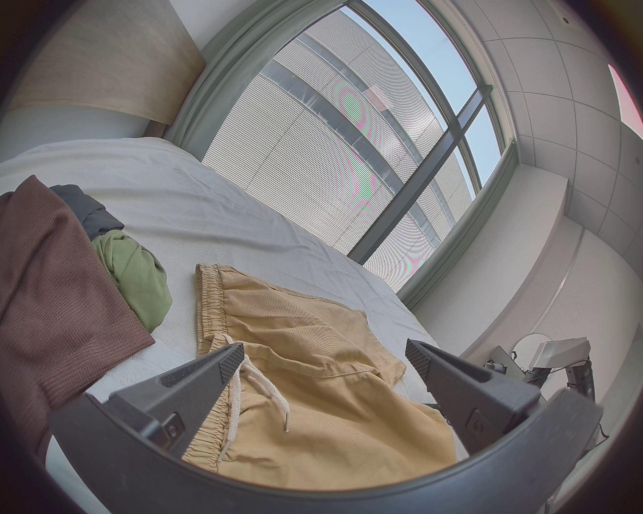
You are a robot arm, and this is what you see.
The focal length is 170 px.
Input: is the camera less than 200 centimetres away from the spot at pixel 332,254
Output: Yes
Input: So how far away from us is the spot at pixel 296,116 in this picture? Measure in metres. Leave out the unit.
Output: 0.848
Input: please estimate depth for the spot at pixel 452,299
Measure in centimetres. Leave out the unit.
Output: 155.7
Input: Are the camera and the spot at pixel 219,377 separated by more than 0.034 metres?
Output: Yes
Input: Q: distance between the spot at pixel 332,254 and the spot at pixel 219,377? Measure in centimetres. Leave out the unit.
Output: 95.2
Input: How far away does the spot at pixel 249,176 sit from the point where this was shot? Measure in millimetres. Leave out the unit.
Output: 960
